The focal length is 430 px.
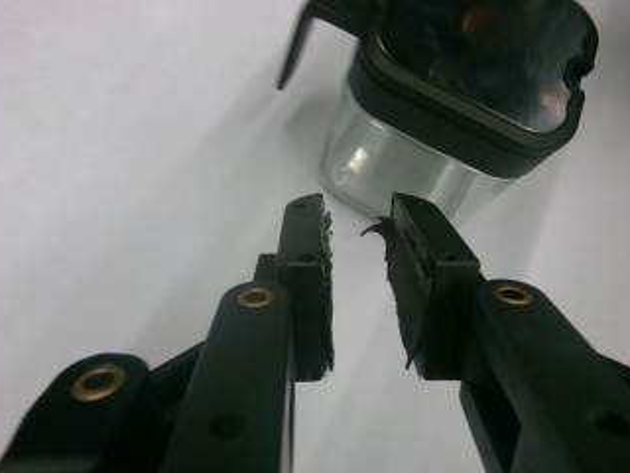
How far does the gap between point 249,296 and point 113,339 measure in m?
0.115

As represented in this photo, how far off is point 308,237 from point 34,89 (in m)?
0.184

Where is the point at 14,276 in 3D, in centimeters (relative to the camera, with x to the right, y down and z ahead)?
(-11.7, 1.6, 16.9)

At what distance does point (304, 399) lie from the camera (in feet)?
0.555

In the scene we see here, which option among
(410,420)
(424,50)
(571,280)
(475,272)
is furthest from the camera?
(571,280)

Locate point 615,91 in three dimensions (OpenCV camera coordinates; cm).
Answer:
(18.9, -9.1, 26.2)

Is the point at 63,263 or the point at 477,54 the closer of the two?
the point at 477,54

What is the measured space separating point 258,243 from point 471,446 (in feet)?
0.402

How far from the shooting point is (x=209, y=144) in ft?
0.671

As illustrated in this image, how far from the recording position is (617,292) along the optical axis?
0.209 meters

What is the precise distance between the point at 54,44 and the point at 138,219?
0.343ft

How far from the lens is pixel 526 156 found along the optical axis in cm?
12.5

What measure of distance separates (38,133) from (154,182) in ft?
0.184

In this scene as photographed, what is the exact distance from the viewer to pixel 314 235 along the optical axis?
89 millimetres

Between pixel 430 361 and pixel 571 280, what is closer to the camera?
pixel 430 361

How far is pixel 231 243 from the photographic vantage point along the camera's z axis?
0.617 feet

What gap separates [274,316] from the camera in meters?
0.070

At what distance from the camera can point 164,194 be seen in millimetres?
192

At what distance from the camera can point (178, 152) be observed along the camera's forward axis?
0.657 feet

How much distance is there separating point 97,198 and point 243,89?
8.8cm

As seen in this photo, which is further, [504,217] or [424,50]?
[504,217]

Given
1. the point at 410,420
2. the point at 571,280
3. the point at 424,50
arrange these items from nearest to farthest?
the point at 424,50 → the point at 410,420 → the point at 571,280

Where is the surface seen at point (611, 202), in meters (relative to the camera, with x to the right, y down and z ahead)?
(0.163, -0.019, 0.229)
